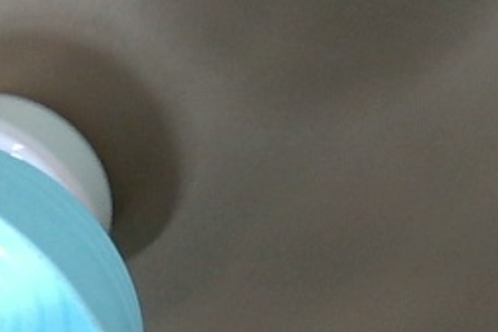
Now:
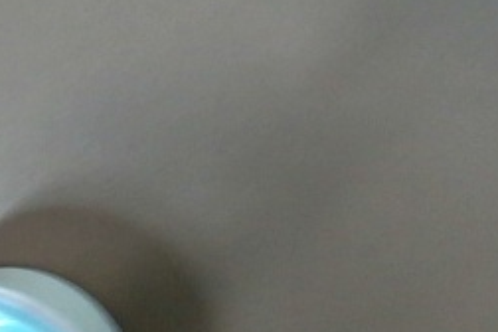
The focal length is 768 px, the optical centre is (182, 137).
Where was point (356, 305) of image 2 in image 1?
[298, 94]
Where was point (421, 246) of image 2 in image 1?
[354, 28]
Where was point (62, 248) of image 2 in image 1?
[15, 71]
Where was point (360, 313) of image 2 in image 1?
[303, 102]
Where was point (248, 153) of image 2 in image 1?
out of view
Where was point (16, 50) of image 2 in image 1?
out of view
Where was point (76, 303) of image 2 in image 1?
[26, 118]
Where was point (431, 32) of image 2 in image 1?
out of view
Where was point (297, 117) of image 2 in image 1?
out of view
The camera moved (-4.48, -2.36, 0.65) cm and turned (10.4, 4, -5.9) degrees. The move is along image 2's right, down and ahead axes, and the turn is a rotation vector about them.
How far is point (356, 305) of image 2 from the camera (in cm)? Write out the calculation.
Same point in image 1: (298, 94)
Lens distortion: small
With the camera's turn undone = (298, 94) rotated by (-10.4, -4, 5.9) degrees = (241, 243)
Disparity in x = 241 - 356 = -115 px
Pixels from centre = 241 - 182 = 59 px
Depth = (focal length * move right - pixels from centre * move ahead) / disparity = (768 * (-4.48) - 59 * 0.65) / (-115) = (-3440.64 - 38.35) / (-115) = -3478.99 / (-115) = 30.3 cm
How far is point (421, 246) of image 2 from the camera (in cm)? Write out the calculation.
Same point in image 1: (354, 28)
Lens distortion: small
With the camera's turn undone = (354, 28) rotated by (-10.4, -4, 5.9) degrees = (300, 184)
Disparity in x = 300 - 421 = -121 px
Pixels from centre = 300 - 182 = 118 px
Depth = (focal length * move right - pixels from centre * move ahead) / disparity = (768 * (-4.48) - 118 * 0.65) / (-121) = (-3440.64 - 76.7) / (-121) = -3517.34 / (-121) = 29.1 cm
